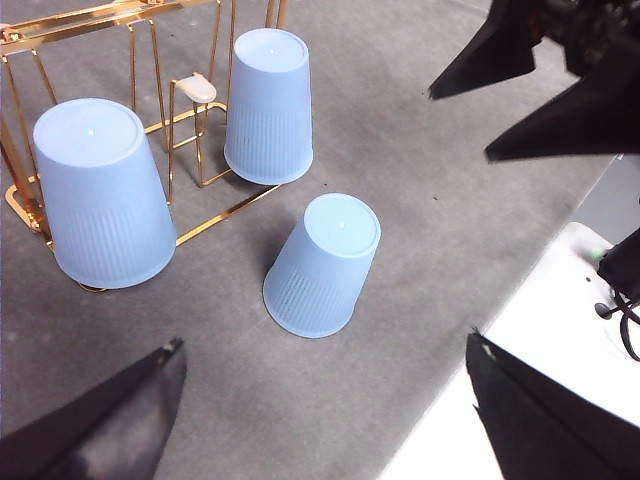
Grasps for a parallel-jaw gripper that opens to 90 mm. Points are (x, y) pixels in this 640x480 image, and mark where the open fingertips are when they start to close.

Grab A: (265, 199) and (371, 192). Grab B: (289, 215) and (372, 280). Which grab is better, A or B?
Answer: B

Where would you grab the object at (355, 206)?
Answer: [[279, 224], [381, 274]]

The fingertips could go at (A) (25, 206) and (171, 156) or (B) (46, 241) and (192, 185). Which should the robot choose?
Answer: A

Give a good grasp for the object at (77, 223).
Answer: [[19, 189], [175, 172]]

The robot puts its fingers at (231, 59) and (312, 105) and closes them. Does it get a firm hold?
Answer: Yes

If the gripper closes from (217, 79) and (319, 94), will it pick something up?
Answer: Yes

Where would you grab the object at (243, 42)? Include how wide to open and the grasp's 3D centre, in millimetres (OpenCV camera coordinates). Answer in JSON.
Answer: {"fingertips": [[217, 65], [322, 100]], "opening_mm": 87, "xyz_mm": [-46, -127, 368]}

